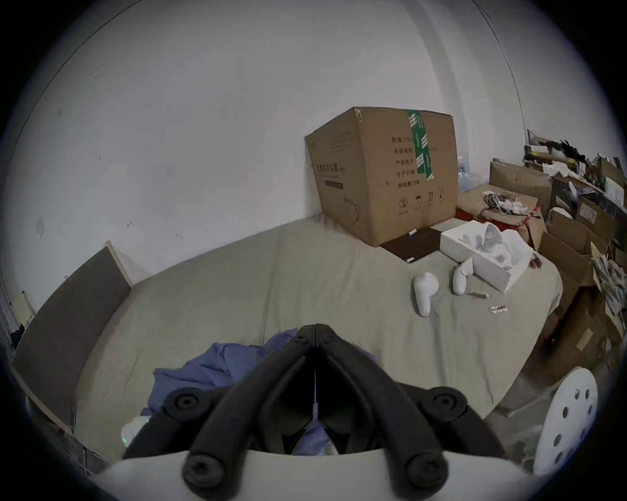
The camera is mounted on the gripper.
Find which of the spot at pixel <277, 325> and the spot at pixel <245, 144> lies farther from the camera. Use a full sentence.
Comparing the spot at pixel <245, 144> and the spot at pixel <277, 325>, the more distant object is the spot at pixel <245, 144>.
How far off is the spot at pixel <217, 192> from the spot at pixel <245, 144> in mm? Use a full sentence.
The segment joining the spot at pixel <245, 144> and the spot at pixel <217, 192> has a length of 318 millimeters.
distance from camera to the spot at pixel <217, 192> in mm? Use a full sentence.
The distance between the lens and the spot at pixel <217, 192> is 950 millimeters.
Estimate depth: the spot at pixel <377, 293>. I need it in mm. Use a full sentence.
The estimated depth of the spot at pixel <377, 293> from the camera is 454 millimeters.
Depth ordering question: the spot at pixel <179, 149> in front of the spot at pixel <311, 289> relative to the camera?
Nope
the depth at the spot at pixel <397, 130> in mm? Use a full sentence.
By my estimate, the spot at pixel <397, 130> is 506 millimeters from the camera.
